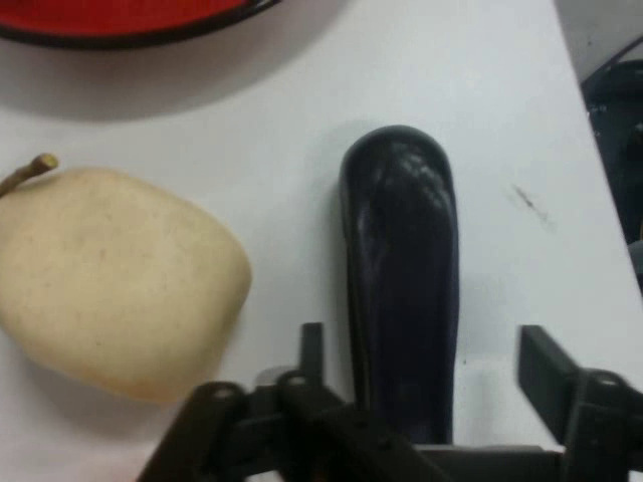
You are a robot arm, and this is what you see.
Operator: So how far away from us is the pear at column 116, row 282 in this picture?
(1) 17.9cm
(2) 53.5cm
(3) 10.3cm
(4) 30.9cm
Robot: (1) 17.9cm
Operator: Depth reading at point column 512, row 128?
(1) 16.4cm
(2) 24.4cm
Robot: (2) 24.4cm
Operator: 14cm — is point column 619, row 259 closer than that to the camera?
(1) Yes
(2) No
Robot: (2) No
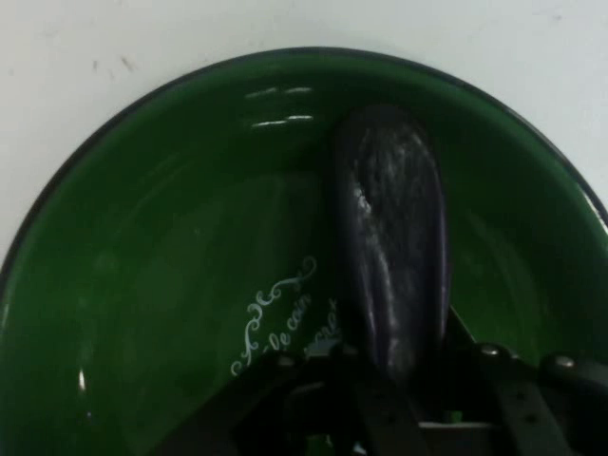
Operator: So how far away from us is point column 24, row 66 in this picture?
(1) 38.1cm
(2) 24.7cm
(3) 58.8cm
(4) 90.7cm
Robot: (2) 24.7cm
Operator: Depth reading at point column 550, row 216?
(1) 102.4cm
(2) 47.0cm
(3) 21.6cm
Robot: (3) 21.6cm
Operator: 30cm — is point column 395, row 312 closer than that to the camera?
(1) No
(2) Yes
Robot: (2) Yes
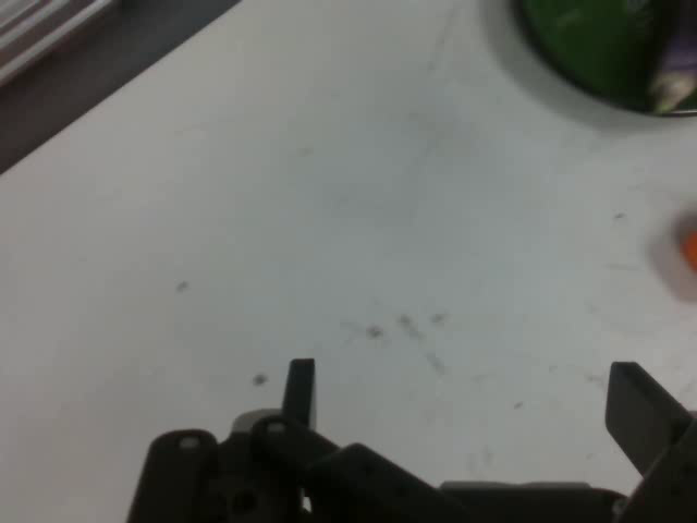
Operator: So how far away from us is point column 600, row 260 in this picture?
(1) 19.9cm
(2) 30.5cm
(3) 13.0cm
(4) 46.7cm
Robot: (4) 46.7cm
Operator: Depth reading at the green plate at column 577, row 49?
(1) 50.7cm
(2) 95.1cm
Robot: (1) 50.7cm
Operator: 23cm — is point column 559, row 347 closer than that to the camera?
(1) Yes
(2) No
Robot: (2) No
